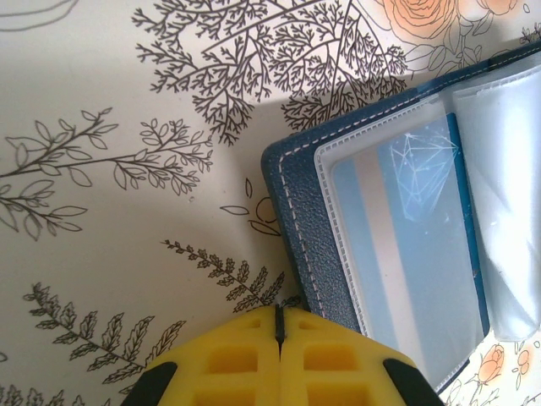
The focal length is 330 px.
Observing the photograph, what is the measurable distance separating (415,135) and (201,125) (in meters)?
0.061

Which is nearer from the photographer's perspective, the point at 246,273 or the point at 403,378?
the point at 403,378

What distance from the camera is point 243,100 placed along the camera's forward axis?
0.276 feet

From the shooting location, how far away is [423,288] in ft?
0.342

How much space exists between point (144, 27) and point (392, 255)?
87 millimetres

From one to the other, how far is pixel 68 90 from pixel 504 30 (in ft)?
0.493

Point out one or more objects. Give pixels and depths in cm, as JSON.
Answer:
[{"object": "blue card", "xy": [423, 254], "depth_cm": 10.3}]

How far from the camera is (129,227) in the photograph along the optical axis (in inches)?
2.99

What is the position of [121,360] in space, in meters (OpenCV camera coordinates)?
(-0.037, 0.038, 0.078)

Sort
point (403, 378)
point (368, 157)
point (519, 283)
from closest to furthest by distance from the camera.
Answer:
point (403, 378) < point (368, 157) < point (519, 283)

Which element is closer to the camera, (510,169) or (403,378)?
(403,378)

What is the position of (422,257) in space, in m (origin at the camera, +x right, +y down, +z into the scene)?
(0.047, 0.017, 0.102)

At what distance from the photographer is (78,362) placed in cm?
7.4

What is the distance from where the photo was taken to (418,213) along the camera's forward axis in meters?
0.100

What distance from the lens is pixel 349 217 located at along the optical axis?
8.7 centimetres

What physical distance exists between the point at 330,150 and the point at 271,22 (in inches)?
1.46

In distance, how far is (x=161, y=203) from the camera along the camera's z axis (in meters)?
0.078

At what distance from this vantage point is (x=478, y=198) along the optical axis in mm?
110
